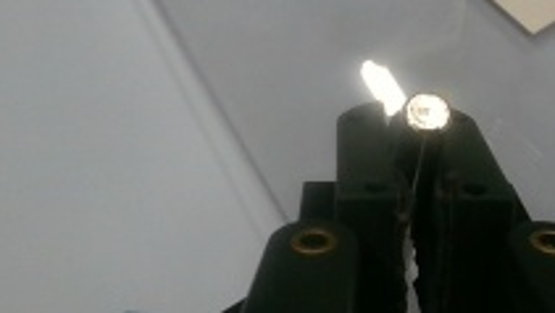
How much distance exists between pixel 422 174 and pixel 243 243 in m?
0.06

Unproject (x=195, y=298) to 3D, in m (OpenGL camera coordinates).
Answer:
(-0.018, -0.033, -0.137)

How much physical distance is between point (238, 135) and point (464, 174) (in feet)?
0.28

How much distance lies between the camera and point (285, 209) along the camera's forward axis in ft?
0.47

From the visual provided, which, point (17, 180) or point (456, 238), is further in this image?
point (17, 180)

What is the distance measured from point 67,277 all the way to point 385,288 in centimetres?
9.0

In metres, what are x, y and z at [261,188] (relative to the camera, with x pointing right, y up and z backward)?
(-0.004, -0.008, -0.148)

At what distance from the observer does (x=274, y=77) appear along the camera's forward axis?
6.48 inches

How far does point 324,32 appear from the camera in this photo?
0.17m

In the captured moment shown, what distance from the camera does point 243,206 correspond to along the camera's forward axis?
0.15 metres

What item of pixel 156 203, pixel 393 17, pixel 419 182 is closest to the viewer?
pixel 419 182

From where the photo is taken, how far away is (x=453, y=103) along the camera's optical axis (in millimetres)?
153

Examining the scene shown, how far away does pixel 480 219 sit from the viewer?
74mm

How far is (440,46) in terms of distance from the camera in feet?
0.54

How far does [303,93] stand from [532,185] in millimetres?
66

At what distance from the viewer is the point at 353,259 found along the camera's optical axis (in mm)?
70

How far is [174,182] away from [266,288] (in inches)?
3.55

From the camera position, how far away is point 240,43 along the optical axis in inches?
6.79

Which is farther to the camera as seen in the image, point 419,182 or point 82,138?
point 82,138

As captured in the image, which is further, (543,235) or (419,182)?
(419,182)

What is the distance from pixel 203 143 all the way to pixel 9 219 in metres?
0.05

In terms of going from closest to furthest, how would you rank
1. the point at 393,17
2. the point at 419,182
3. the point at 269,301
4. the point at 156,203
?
the point at 269,301
the point at 419,182
the point at 156,203
the point at 393,17

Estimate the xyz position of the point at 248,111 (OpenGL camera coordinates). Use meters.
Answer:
(-0.008, 0.012, -0.160)
